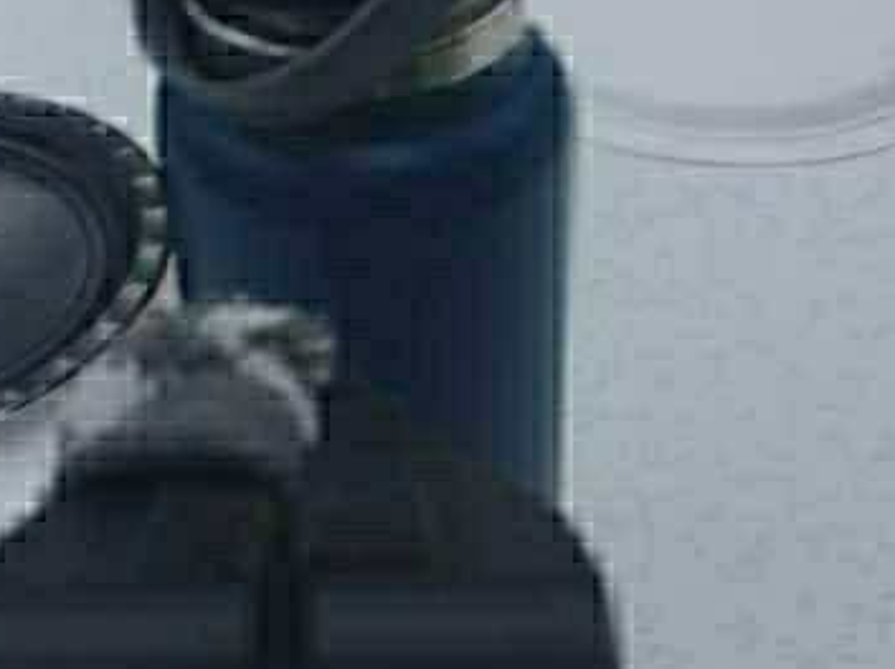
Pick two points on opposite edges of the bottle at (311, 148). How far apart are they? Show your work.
Actual size: about 7.7 cm
Endpoints: (167, 172), (569, 106)
Size in the image = sqrt((569 - 167)^2 + (172 - 106)^2) = 407 px
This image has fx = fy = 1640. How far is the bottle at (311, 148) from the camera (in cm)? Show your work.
Distance from the camera = focal length * actual size / size in the image = 1640 * 7.7 / 407 = 31.0 cm
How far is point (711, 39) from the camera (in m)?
0.667
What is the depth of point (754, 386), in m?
0.510
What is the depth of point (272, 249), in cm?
30.1
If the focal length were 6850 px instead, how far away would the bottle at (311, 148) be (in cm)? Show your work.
Distance from the camera = focal length * actual size / size in the image = 6850 * 7.7 / 407 = 129.6 cm
